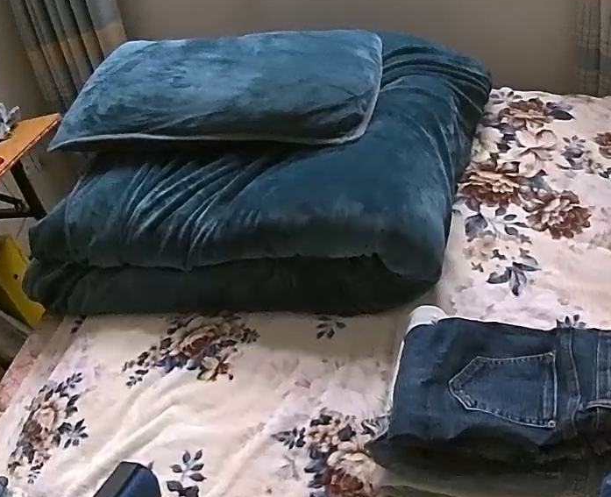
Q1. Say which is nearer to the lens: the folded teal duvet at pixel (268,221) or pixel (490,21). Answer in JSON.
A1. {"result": "folded teal duvet at pixel (268,221)"}

